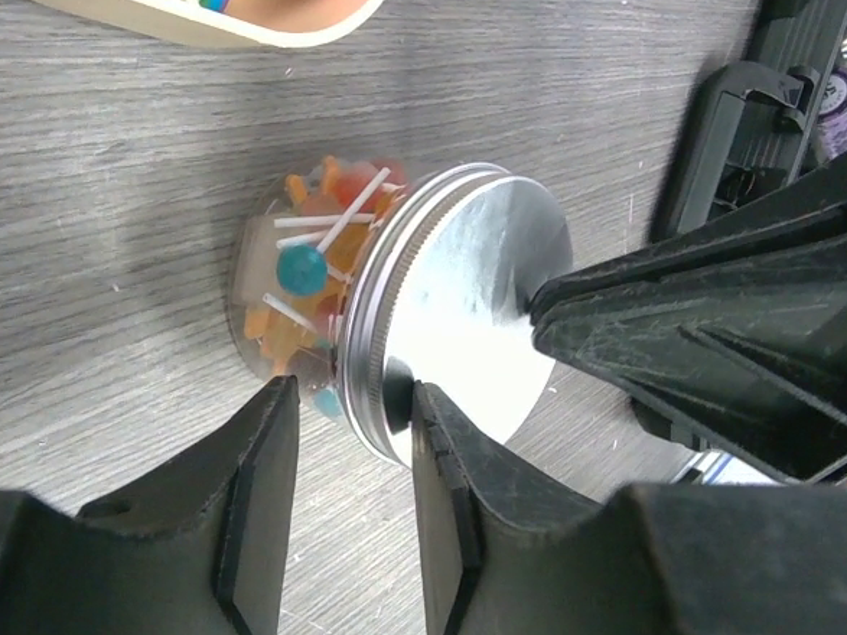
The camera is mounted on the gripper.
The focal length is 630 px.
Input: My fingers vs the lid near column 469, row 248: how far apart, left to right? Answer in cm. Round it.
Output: 3cm right
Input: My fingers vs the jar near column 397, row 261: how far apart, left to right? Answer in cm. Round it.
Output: 1cm right
